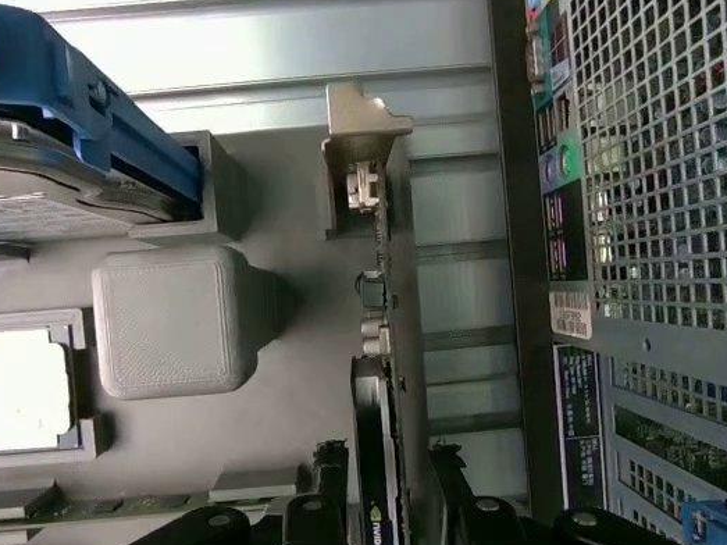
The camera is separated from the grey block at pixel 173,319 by 4.0 in.
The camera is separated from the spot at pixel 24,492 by 9.0 in.
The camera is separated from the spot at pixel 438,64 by 9.9 in.
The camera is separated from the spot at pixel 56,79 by 3.9 in.
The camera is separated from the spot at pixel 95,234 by 8.9 in.
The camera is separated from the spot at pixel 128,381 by 4.0 in.
